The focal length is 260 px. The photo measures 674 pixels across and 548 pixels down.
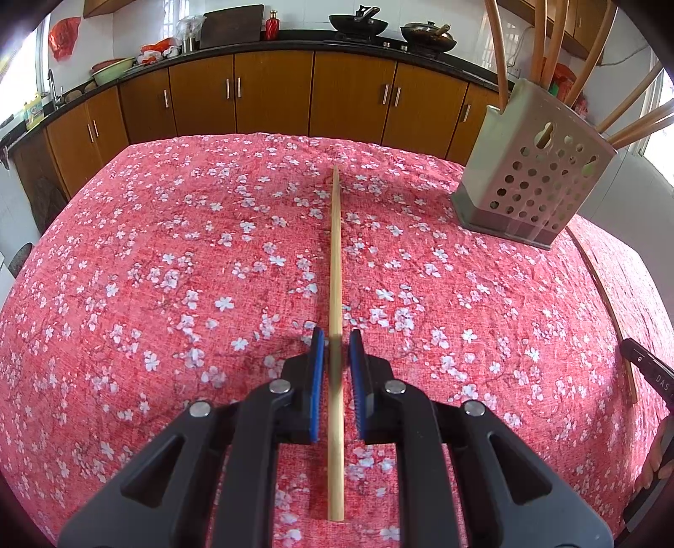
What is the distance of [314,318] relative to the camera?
0.465 ft

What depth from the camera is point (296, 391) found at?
3.06 inches

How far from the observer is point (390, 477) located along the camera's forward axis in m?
0.091

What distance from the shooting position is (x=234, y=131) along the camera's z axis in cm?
115.7

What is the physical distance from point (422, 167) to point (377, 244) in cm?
15.9

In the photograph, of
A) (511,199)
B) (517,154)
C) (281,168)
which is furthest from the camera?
(281,168)

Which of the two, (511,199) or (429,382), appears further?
(511,199)

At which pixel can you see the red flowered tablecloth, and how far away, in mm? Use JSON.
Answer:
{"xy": [169, 253], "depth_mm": 157}

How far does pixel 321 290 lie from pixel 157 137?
164.3cm

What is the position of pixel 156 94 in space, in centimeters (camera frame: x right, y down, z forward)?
(-98.5, -98.8, 88.9)

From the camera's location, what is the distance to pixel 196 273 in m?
0.150

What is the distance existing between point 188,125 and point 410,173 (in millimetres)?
1417

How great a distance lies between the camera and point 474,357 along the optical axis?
135 millimetres

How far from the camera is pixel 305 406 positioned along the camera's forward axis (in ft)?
0.237

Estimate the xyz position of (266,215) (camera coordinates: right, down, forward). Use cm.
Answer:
(-5.3, -4.6, 19.1)

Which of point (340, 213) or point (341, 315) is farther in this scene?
point (340, 213)

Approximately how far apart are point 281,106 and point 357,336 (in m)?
1.322

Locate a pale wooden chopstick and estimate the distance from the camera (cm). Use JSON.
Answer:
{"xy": [336, 261], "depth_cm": 16.2}

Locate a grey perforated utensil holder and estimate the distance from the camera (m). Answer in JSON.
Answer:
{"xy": [535, 177], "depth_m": 0.161}

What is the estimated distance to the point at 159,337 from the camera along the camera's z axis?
119 millimetres
